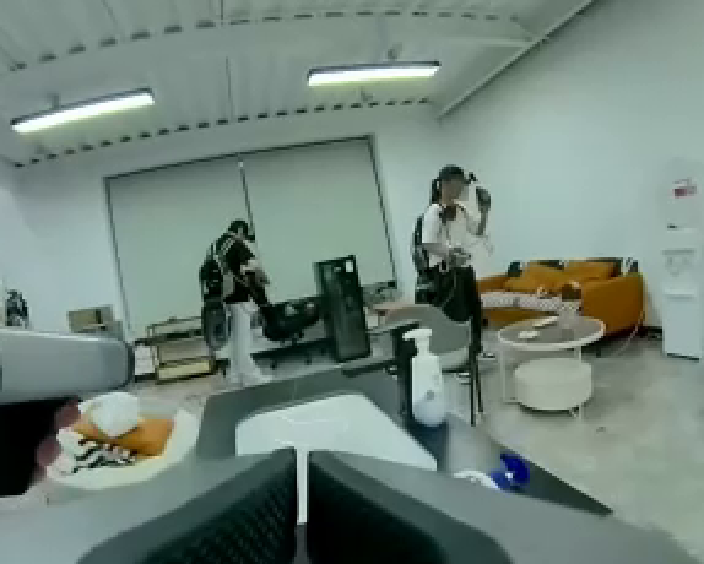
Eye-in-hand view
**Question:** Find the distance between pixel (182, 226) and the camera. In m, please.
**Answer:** 4.10m.

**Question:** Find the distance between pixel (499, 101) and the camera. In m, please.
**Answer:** 4.05m.

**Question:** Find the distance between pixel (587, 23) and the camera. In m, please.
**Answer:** 2.69m.

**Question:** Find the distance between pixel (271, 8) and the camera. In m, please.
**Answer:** 2.33m.

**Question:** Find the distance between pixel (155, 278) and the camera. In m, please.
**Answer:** 4.03m.

